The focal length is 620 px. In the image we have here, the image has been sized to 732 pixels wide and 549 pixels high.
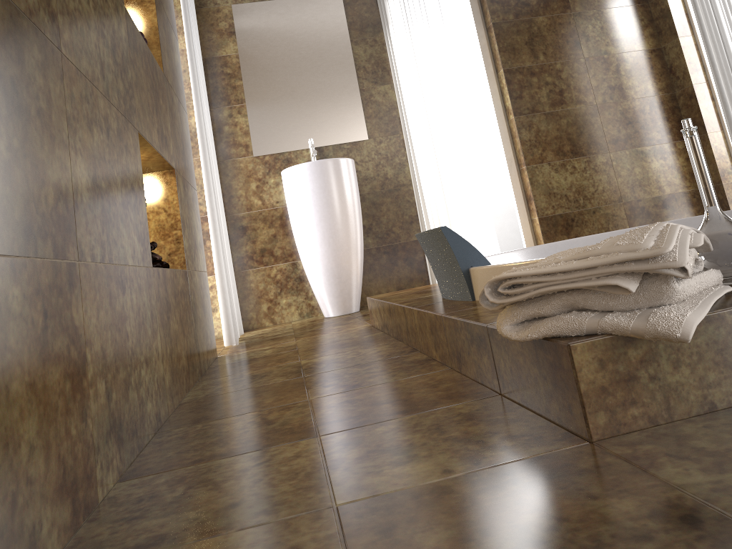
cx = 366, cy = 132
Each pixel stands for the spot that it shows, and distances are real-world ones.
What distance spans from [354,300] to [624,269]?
292 centimetres

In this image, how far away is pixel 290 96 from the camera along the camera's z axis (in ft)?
13.6

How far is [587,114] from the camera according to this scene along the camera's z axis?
4.41 m

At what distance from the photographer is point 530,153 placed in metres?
4.29

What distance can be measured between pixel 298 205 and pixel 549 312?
2.82 metres

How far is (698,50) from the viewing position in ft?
14.5

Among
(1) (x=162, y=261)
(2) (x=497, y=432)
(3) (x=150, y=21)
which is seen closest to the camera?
(2) (x=497, y=432)

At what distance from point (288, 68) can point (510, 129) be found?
5.36 feet

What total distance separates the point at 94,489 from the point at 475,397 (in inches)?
25.2

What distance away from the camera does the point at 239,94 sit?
4115 mm

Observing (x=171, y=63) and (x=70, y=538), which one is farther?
(x=171, y=63)

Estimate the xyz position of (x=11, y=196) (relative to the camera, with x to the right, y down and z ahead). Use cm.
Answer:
(-44, 8, 76)

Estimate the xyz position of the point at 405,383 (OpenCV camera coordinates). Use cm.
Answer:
(9, 56, 137)

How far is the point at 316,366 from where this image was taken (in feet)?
6.06

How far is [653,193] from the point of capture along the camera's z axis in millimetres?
4347

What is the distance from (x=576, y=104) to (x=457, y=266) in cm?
307

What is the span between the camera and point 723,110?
4033 millimetres

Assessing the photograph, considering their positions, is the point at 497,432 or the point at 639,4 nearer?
the point at 497,432

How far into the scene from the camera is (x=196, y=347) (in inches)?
81.3

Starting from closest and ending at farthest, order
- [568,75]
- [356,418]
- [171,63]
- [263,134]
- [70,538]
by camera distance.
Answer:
[70,538] < [356,418] < [171,63] < [263,134] < [568,75]

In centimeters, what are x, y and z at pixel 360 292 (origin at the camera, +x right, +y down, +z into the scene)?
(-3, 95, 366)

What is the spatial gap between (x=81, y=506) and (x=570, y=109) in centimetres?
407

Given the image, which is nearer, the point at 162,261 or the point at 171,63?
the point at 162,261
